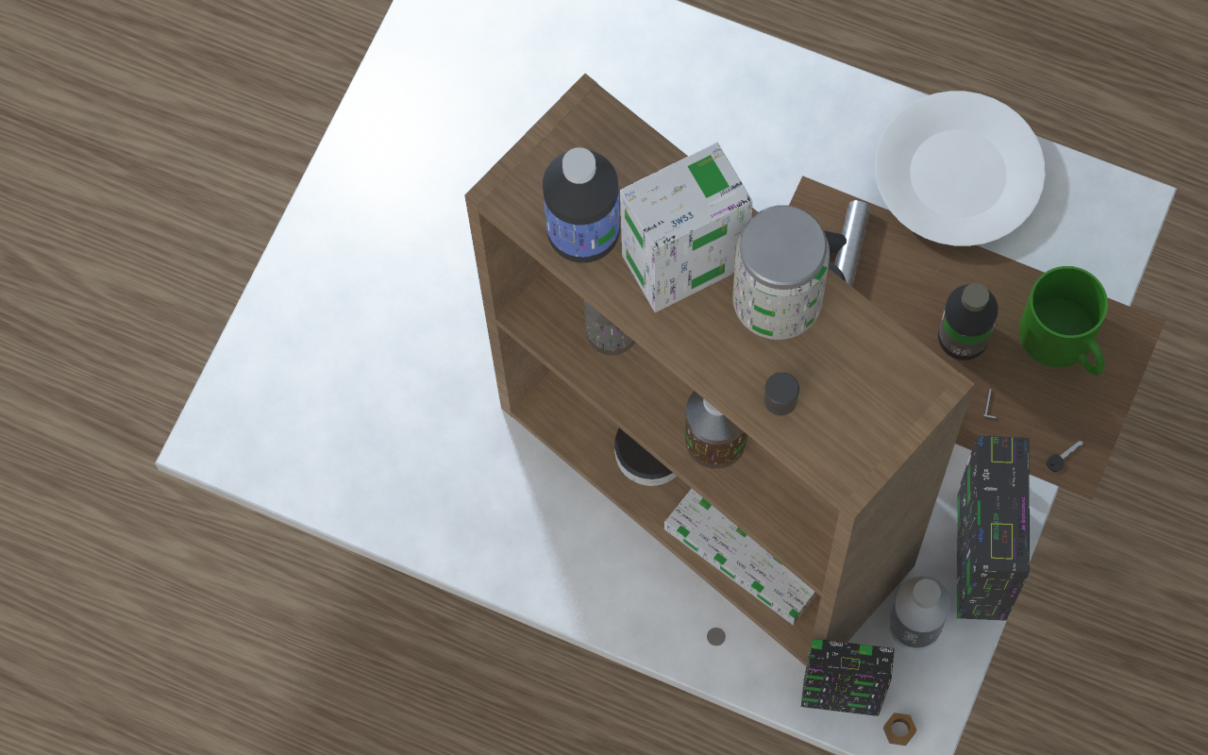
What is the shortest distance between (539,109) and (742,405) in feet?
2.937

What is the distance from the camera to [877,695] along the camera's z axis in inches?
114.06

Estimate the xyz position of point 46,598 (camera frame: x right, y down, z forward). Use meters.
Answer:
(-0.796, 0.316, 3.777)

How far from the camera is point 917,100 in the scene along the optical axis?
3229mm

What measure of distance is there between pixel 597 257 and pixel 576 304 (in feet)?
1.046

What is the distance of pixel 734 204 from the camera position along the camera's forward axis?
236.6 centimetres

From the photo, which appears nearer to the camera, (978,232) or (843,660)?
(843,660)

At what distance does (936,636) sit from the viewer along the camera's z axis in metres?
2.984

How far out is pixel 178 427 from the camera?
10.258ft

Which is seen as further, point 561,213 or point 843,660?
point 843,660

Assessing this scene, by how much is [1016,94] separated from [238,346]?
142.2cm

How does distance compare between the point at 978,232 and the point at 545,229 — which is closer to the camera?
the point at 545,229

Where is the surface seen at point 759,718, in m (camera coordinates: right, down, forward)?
(0.176, 0.388, 3.004)

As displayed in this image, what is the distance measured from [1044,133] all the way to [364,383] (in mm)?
1330

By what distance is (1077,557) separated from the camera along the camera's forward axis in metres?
3.767

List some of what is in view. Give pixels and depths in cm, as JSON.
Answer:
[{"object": "bottle", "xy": [919, 613], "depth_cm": 291.0}]

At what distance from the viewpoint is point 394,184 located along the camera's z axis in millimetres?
3228

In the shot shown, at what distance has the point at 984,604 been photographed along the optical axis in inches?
116.75
